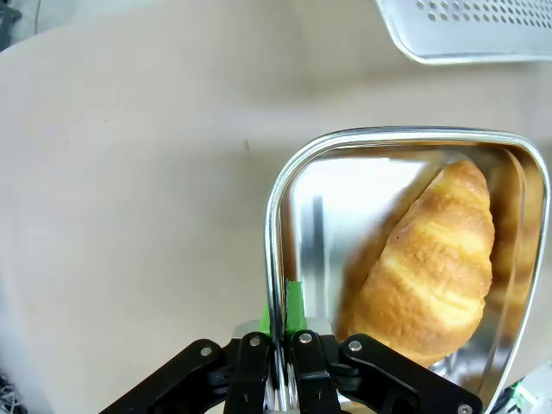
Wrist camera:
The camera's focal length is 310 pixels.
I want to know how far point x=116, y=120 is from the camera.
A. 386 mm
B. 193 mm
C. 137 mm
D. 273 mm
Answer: D
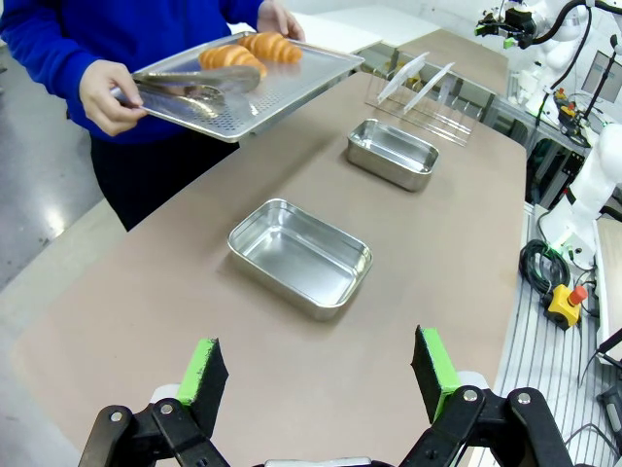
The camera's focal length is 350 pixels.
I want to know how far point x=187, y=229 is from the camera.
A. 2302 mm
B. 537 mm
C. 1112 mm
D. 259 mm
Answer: B
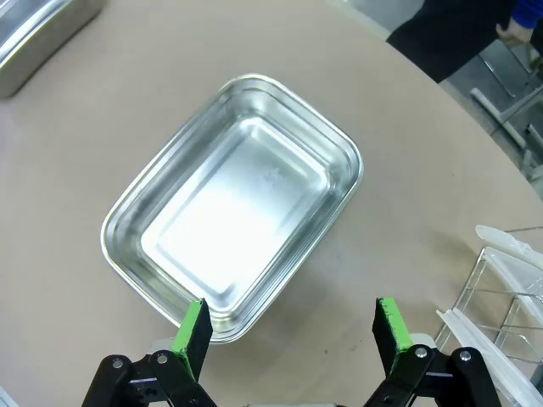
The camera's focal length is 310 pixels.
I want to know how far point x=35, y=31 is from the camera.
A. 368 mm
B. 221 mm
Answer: B
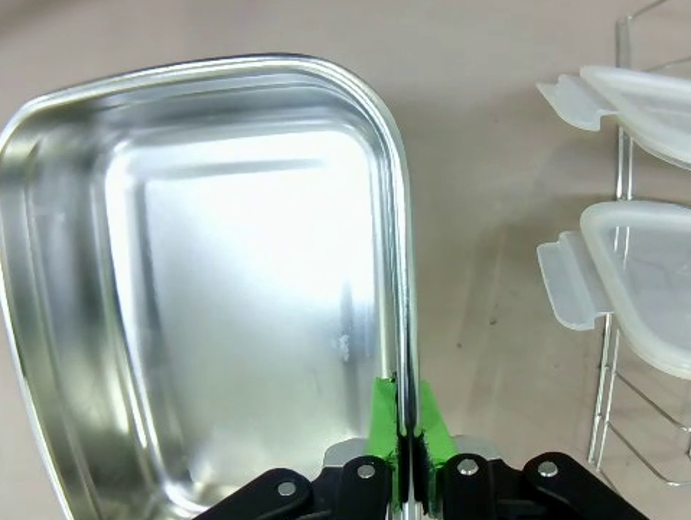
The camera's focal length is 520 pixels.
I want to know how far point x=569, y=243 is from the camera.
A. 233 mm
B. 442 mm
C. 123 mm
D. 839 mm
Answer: A
